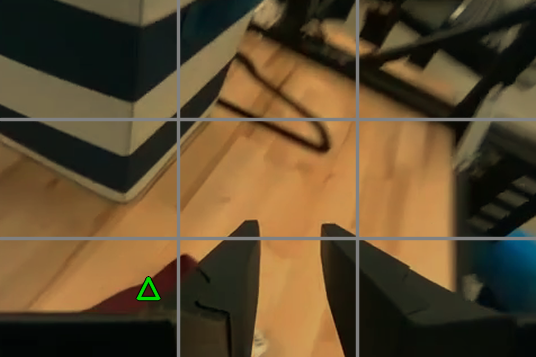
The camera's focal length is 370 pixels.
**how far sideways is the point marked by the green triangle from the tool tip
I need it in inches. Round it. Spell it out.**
Left by four inches

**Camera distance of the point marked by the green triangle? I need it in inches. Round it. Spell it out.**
Thirteen inches

